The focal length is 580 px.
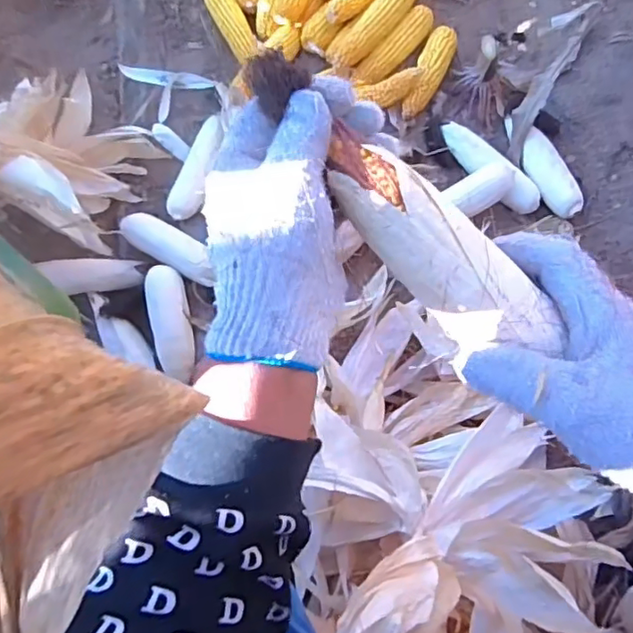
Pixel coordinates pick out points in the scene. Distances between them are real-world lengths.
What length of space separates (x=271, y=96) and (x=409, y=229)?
0.102 metres

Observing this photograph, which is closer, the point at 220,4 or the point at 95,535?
the point at 95,535

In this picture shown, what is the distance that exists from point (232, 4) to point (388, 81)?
1.043 ft

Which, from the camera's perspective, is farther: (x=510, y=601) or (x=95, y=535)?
(x=510, y=601)

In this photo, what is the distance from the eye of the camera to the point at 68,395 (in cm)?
14.5

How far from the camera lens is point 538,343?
0.297 metres

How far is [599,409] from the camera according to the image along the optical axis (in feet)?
0.877

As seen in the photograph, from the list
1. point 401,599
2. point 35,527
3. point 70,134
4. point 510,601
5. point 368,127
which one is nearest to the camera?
point 35,527

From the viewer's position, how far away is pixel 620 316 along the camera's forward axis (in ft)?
0.916

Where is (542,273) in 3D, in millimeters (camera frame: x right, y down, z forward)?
(128, -25, 311)

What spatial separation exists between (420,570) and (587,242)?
1.960 feet

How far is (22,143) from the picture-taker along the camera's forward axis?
0.904m

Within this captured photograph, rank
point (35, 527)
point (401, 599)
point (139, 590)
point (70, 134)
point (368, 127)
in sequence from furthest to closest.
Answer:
1. point (70, 134)
2. point (401, 599)
3. point (368, 127)
4. point (139, 590)
5. point (35, 527)

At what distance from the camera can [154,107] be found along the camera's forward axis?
1.040 metres

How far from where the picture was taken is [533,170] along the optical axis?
87.6 centimetres

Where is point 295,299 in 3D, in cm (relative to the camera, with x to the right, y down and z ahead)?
(-0.8, -1.0, 29.9)

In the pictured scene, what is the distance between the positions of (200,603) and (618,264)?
77.2 centimetres

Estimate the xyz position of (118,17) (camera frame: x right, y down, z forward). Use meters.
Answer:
(-0.354, -0.555, 1.104)

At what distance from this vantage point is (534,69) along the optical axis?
94.7cm

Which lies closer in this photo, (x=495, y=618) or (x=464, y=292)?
(x=464, y=292)

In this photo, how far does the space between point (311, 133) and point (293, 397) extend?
0.140 meters

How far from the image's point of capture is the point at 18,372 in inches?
5.16

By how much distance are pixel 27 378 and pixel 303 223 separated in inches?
6.88
